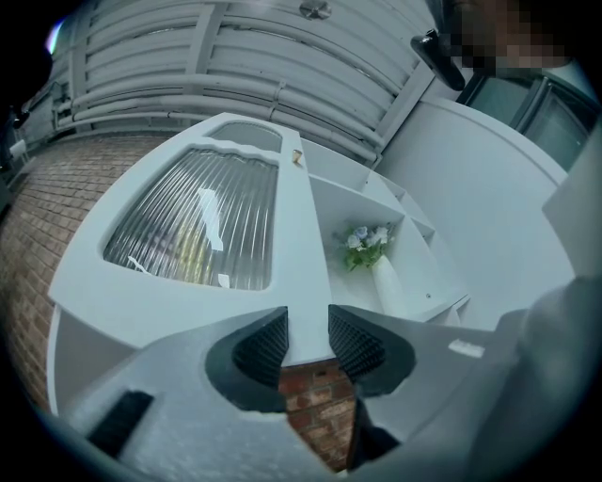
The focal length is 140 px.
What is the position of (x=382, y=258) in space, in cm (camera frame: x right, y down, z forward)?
(24.7, 5.9, 40.6)

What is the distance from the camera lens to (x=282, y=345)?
87 mm

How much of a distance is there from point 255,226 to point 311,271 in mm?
75

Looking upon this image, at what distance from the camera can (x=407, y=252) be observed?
1.339 feet

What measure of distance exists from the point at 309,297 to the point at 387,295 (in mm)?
341

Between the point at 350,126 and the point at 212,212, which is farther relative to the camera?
the point at 350,126

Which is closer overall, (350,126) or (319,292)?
(319,292)

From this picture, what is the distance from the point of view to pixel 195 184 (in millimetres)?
147

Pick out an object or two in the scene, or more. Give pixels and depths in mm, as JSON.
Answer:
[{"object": "cabinet door", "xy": [193, 232], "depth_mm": 125}]

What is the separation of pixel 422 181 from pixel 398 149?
0.480m

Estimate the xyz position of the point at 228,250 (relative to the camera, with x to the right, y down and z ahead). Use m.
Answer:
(-0.072, 0.011, 0.128)

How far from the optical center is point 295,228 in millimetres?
148

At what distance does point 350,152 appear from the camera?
1095mm

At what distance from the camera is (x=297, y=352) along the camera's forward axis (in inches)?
3.68

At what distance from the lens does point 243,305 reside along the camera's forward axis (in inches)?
4.06

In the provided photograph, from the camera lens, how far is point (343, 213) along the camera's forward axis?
0.402 metres

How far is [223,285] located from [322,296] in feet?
0.290

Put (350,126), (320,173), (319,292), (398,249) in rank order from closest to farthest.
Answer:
(319,292) < (398,249) < (320,173) < (350,126)
